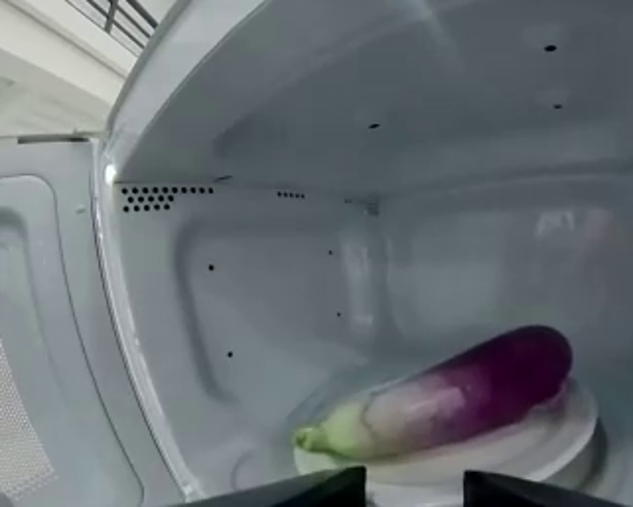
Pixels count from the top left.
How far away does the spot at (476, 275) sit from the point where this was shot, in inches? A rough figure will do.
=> 10
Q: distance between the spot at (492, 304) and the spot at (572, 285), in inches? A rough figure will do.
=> 3
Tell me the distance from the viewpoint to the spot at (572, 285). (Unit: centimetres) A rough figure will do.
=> 19
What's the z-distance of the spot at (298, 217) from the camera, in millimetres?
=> 280
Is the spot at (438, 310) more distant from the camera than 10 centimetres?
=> yep
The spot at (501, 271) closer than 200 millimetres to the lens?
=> nope
